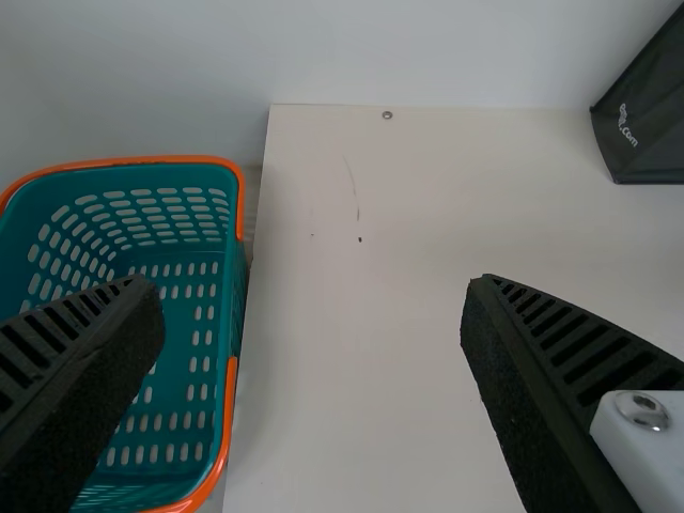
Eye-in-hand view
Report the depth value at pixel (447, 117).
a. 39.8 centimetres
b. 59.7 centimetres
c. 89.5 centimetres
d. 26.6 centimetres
b.
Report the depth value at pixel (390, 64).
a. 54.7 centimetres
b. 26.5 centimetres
a.
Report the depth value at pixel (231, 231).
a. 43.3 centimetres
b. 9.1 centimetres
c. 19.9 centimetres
a.
